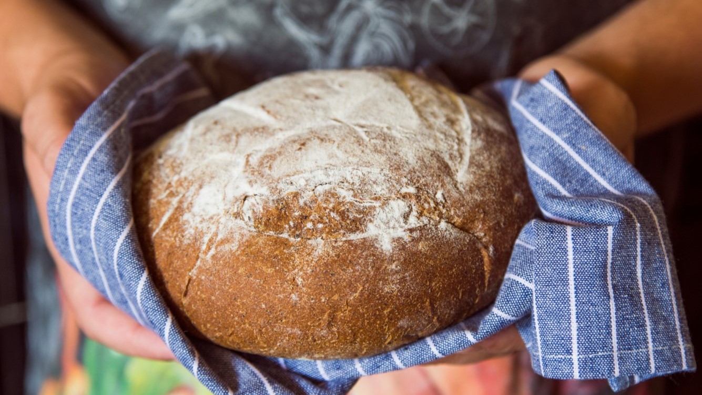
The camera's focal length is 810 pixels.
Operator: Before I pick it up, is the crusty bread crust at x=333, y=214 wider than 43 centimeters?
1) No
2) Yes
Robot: 1
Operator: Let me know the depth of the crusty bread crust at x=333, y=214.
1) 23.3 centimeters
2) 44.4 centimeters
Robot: 2
